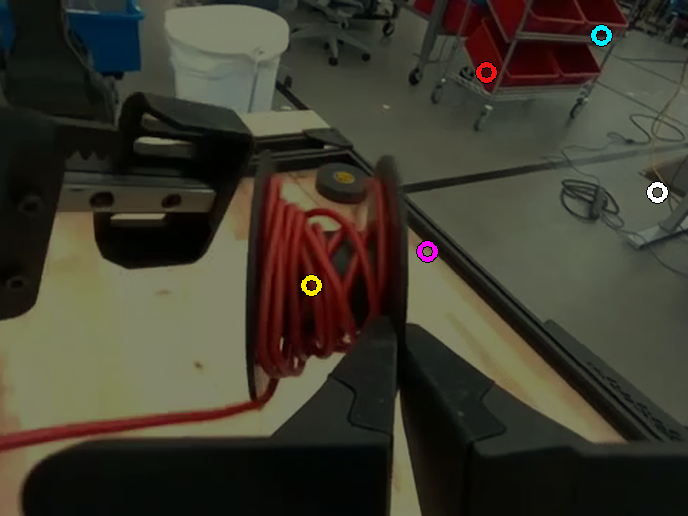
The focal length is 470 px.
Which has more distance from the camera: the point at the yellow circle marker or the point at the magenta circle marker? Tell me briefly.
The point at the magenta circle marker.

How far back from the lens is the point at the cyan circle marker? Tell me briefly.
Close to 10.0 feet.

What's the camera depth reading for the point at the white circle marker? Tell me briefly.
The point at the white circle marker sits about 9.2 feet away.

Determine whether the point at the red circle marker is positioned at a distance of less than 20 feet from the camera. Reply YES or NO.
YES

